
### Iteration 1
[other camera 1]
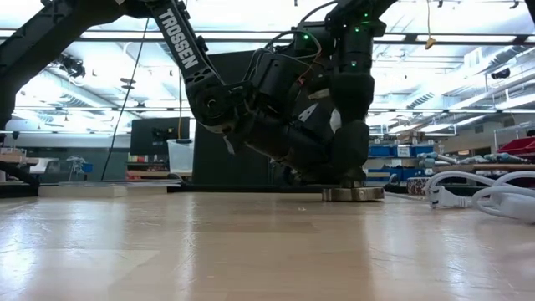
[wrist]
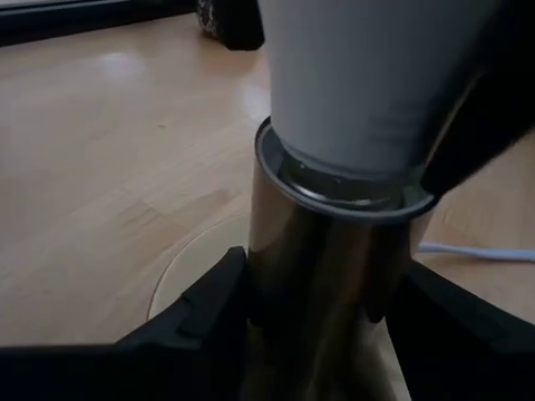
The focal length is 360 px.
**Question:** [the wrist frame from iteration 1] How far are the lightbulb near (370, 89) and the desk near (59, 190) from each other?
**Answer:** 15 centimetres


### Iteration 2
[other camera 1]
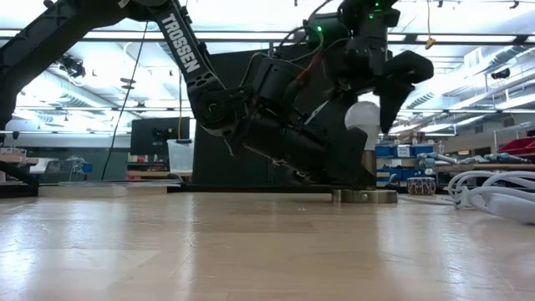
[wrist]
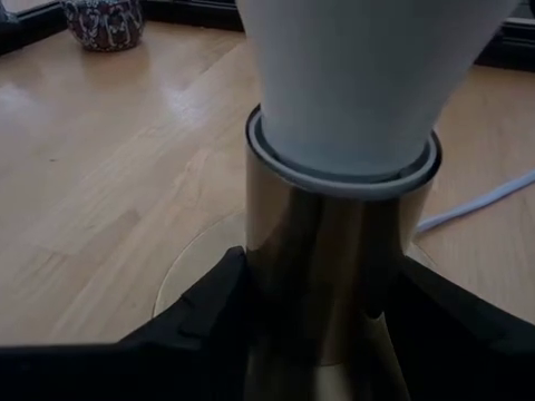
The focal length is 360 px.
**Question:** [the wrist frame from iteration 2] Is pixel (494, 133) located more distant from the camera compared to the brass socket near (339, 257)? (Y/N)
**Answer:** Y

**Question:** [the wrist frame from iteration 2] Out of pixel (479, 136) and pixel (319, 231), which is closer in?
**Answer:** pixel (319, 231)

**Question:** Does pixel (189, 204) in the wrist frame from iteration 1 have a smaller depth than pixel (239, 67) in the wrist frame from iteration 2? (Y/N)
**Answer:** Y

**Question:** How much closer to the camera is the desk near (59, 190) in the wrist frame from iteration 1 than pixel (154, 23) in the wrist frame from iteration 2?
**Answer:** 20 centimetres

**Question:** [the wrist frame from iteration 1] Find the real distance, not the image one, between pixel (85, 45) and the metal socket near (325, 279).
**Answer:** 30 centimetres

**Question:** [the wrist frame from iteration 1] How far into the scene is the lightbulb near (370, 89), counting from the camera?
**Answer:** 5 centimetres

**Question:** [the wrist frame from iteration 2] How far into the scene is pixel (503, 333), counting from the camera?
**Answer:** 6 centimetres

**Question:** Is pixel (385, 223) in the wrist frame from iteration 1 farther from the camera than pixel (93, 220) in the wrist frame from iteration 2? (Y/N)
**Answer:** N

